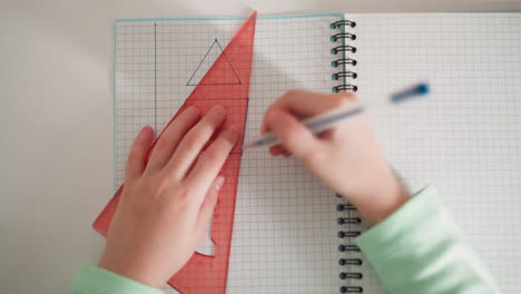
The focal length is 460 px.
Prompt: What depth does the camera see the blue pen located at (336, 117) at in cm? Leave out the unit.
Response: 30.7

